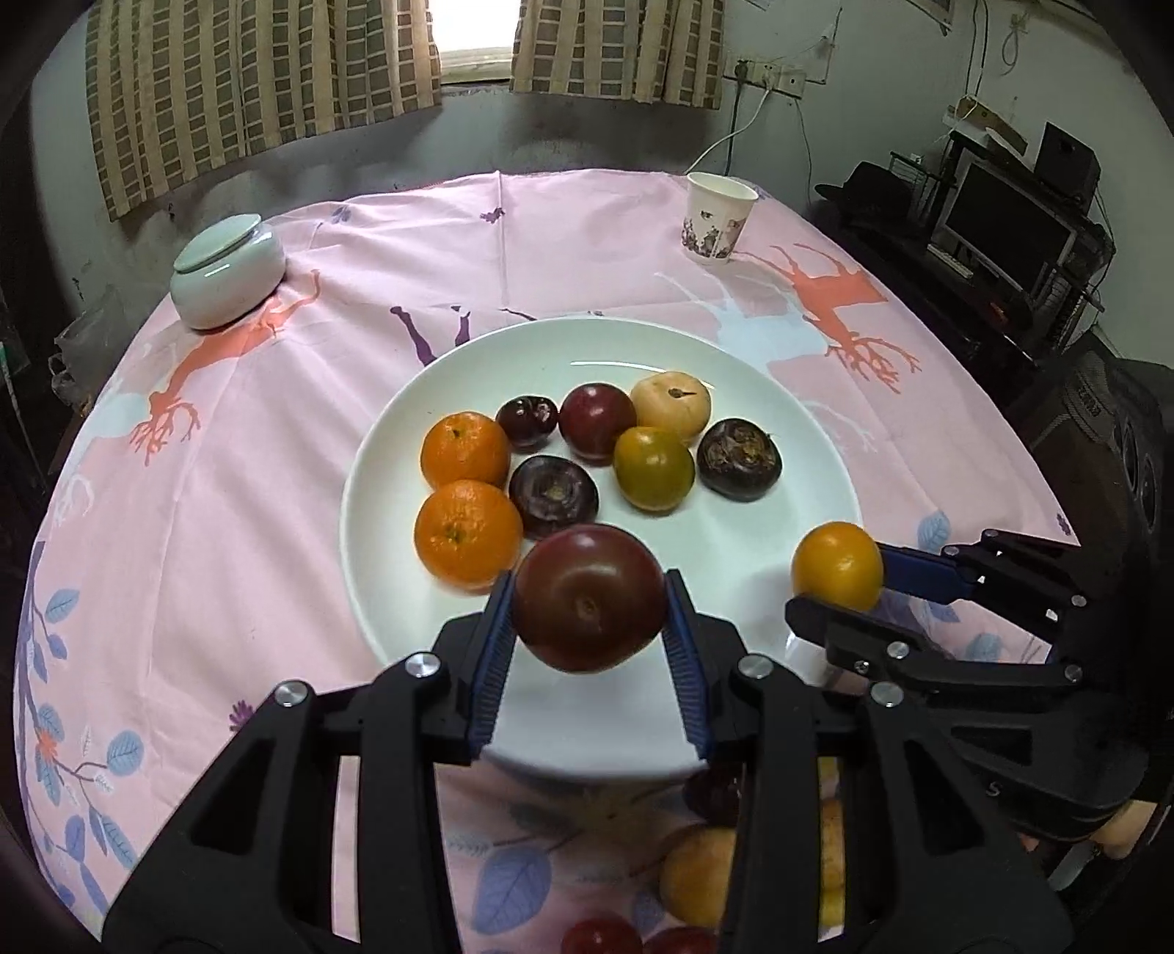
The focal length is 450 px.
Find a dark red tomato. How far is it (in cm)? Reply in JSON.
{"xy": [589, 596], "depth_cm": 9.9}
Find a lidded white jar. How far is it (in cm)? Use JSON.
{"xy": [226, 268], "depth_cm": 29.4}
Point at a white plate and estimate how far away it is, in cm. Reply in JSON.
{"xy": [800, 412], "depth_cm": 24.5}
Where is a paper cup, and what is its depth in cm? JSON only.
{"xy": [717, 217], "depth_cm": 36.7}
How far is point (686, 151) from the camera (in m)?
0.937
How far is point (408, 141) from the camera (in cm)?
77.6
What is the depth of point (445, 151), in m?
0.822
